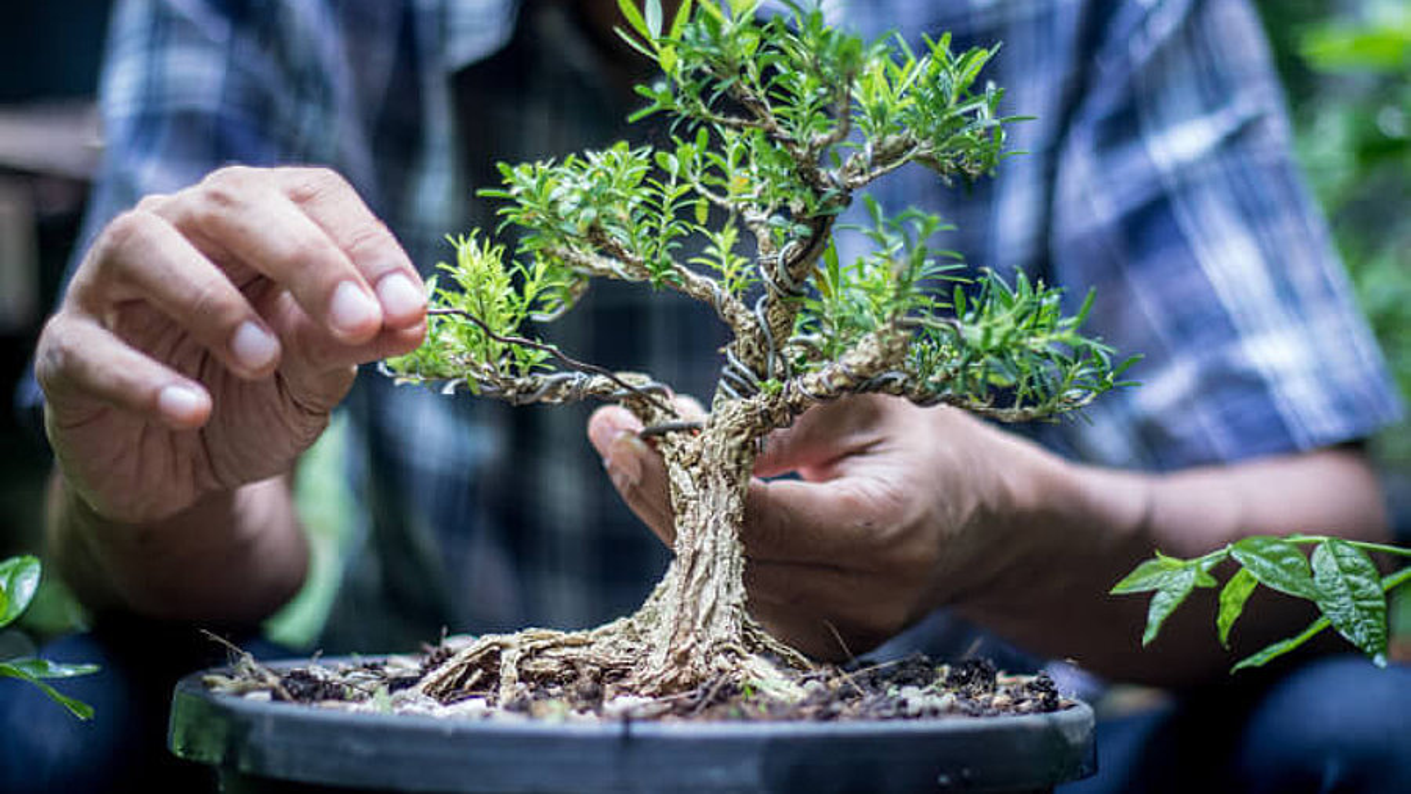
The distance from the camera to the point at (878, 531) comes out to 63 cm.
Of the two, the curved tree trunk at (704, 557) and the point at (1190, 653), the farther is the point at (1190, 653).
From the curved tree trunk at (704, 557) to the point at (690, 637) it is 3 cm.
